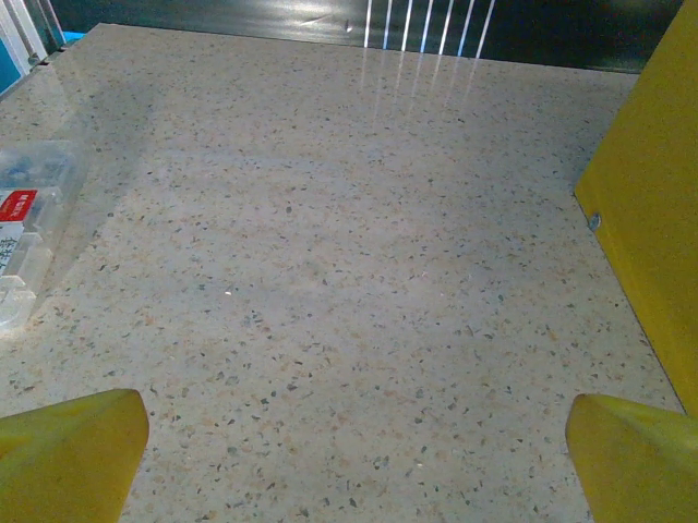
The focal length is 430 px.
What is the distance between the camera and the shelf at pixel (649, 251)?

20.8 cm

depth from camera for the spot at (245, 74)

35.6 cm

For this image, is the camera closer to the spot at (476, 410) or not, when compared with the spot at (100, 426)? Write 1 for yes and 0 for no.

0

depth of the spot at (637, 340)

20.3 cm

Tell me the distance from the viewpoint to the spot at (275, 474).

15.3 cm

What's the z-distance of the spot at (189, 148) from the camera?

28.1 cm

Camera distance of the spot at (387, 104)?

33.9 cm

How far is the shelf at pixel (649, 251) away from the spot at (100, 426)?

23.7 cm

